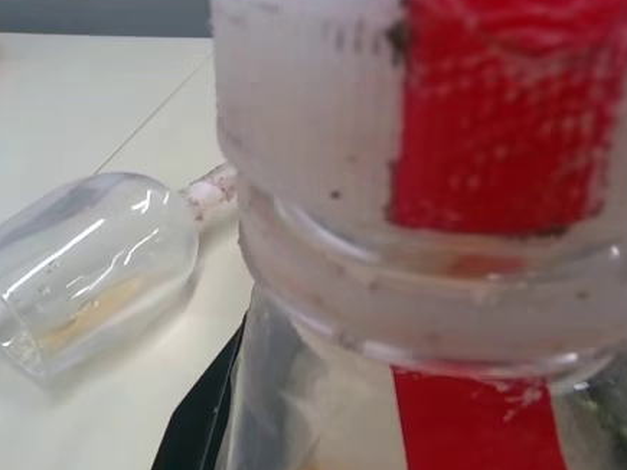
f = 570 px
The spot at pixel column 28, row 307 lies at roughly 227 mm from the camera.
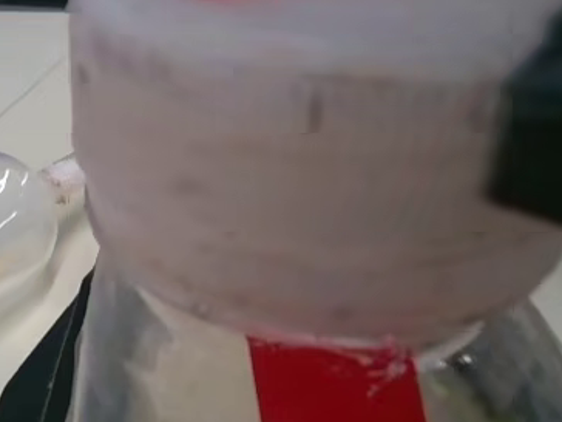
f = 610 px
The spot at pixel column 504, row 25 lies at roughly 65 mm from the camera.
